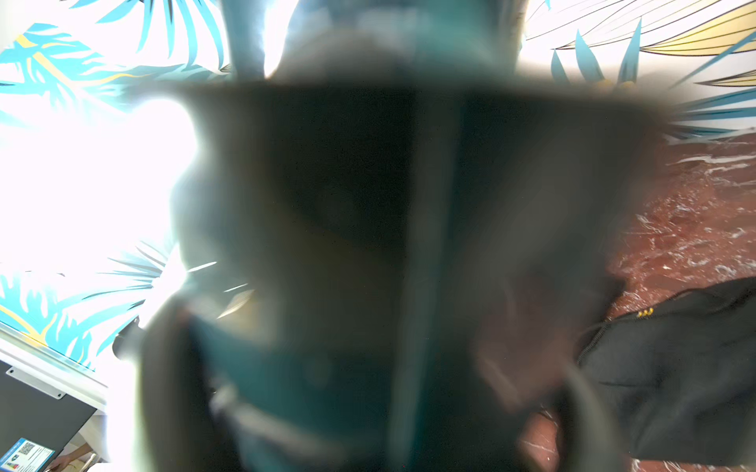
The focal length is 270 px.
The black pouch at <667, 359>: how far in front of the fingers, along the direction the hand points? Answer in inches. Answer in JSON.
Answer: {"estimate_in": 4.5}
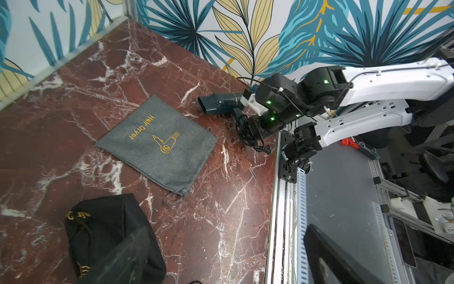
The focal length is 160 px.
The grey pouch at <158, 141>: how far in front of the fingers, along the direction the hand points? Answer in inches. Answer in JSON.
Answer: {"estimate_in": 13.4}
